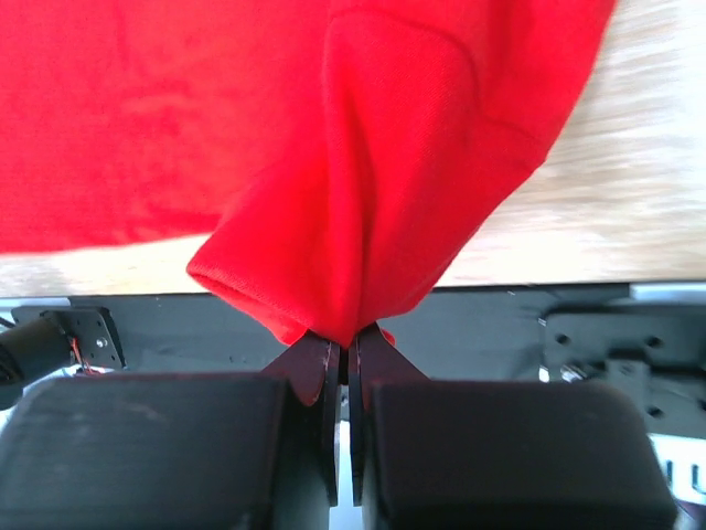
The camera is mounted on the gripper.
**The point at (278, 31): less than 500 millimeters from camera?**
yes

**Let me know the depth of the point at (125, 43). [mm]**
around 261 millimeters

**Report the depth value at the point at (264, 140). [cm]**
around 24.8 centimeters

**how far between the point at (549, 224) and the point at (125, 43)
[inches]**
around 10.6 inches

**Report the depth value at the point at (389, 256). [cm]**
around 14.8 centimeters

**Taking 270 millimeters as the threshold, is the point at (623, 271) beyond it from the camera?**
no

